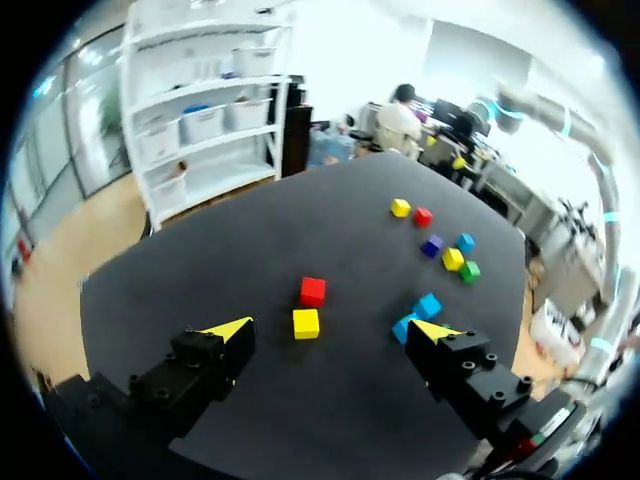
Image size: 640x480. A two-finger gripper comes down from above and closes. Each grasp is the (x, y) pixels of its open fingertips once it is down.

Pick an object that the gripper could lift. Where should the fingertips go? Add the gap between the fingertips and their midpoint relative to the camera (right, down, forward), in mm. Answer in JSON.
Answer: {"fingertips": [[285, 327], [324, 326]], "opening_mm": 52, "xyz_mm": [-32, 110, 264]}

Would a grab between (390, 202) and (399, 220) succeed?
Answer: Yes

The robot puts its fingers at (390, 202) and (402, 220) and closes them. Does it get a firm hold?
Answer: Yes

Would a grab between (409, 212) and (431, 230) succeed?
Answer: Yes

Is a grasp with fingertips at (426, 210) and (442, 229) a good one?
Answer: No

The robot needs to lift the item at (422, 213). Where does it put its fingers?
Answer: [[409, 217], [433, 224]]

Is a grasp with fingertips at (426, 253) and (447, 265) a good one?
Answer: No

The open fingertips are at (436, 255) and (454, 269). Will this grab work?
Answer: No

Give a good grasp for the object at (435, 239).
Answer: [[421, 242], [440, 255]]

